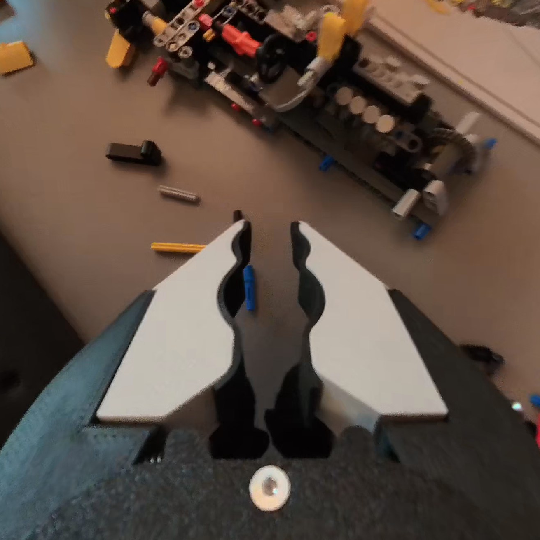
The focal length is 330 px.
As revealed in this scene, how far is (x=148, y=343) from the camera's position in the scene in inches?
3.14

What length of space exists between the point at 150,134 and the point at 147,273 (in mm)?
86

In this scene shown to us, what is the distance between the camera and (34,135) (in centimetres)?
20.3

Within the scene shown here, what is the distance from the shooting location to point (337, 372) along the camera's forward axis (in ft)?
0.237

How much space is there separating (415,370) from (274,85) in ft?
0.544

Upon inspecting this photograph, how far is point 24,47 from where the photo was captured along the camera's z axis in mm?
207

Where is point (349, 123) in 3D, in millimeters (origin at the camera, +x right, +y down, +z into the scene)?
(44, -81, 179)

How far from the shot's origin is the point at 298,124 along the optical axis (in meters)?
0.185

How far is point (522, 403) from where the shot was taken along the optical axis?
0.534 ft

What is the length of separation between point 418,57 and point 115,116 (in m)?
0.189

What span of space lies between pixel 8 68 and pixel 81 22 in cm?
5.5

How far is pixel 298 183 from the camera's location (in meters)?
0.190

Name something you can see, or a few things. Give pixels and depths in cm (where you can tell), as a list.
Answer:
- small blue pin [249, 288]
- grey axle [178, 195]: 18.8 cm
- yellow axle [176, 247]: 18.1 cm

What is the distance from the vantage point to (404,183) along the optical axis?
0.569ft

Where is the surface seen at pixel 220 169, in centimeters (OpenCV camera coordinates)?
(-2.8, -6.0, 19.3)
